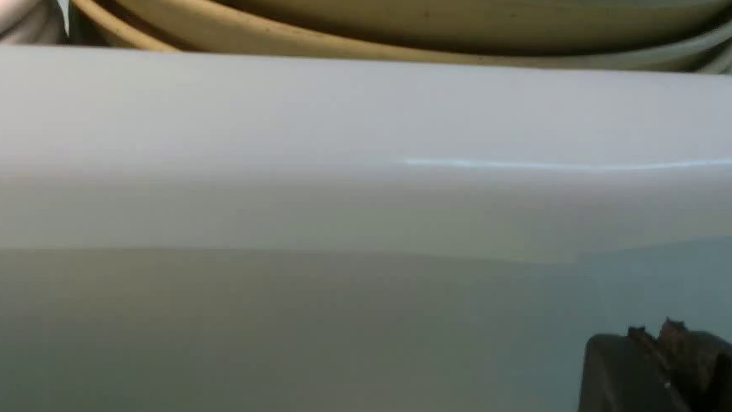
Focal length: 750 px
Operator: How far off is the surface at (38,164) from the surface at (159,41)? I need it in millimetres. No need to be exact. Use a full sentence.
Robot: The estimated distance from the surface at (38,164) to the surface at (159,41) is 94 millimeters.
Operator: whats closer to the camera the surface at (21,99) or the surface at (648,34)
Use a full sentence.
Robot: Between the surface at (21,99) and the surface at (648,34), the one closer to the camera is the surface at (21,99).
Operator: Which of the two, the surface at (38,164) or the surface at (117,20), is further from the camera? Use a full sentence.
Robot: Between the surface at (38,164) and the surface at (117,20), the greater distance from the camera belongs to the surface at (117,20).
Operator: Please report the distance between the lens and the surface at (731,404). I need it in millimetres. No need to be exact. Use a full sentence.
Robot: The surface at (731,404) has a depth from the camera of 94 millimeters.
